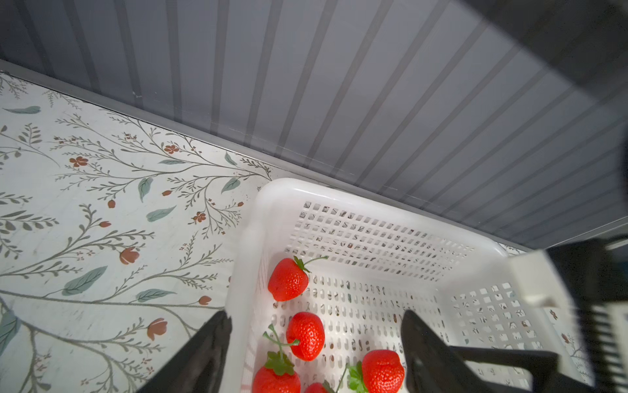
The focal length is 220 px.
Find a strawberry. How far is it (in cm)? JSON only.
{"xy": [306, 329], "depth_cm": 20.7}
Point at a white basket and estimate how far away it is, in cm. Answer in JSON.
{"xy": [404, 261], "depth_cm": 29.6}
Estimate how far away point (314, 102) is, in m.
0.33
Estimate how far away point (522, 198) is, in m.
0.46
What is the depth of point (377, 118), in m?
0.34
